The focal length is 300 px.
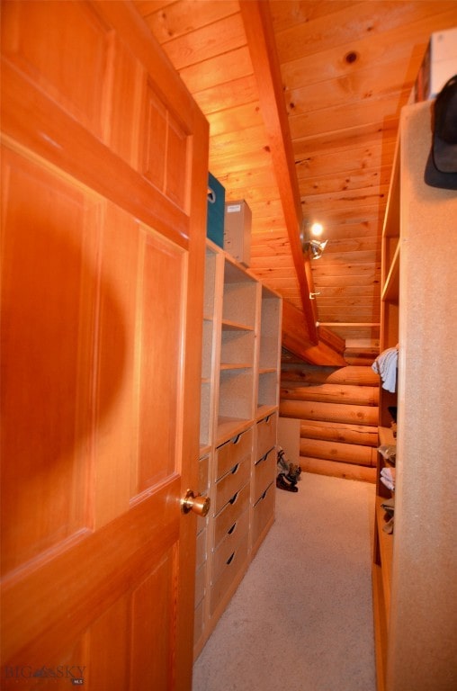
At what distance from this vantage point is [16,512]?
48 cm

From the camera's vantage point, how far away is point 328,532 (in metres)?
2.66

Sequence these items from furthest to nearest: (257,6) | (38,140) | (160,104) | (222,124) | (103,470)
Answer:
(222,124) > (257,6) > (160,104) > (103,470) > (38,140)

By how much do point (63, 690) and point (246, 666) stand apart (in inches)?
53.4

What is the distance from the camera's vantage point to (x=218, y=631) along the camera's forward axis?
163 cm

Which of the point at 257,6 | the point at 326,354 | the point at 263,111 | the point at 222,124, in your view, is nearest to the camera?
the point at 257,6

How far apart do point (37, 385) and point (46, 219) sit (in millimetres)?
286

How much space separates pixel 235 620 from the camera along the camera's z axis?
5.59 feet

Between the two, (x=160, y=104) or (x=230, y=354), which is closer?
(x=160, y=104)

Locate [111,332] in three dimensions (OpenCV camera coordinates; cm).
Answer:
(-25, -3, 64)

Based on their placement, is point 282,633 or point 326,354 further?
point 326,354

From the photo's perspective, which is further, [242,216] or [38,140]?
[242,216]

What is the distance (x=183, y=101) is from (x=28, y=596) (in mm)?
1224

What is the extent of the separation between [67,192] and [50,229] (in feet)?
0.28

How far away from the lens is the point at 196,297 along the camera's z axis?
0.96 metres

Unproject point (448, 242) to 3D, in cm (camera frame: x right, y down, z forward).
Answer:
(67, -31, 91)

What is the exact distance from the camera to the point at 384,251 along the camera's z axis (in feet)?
6.39

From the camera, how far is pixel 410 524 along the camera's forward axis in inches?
36.4

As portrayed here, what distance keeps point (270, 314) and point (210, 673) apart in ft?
7.37

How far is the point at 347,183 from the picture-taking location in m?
2.19

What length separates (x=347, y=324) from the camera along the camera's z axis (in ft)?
11.8

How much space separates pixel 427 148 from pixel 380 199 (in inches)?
56.4

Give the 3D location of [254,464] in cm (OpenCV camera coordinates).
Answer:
(19, 86, 216)
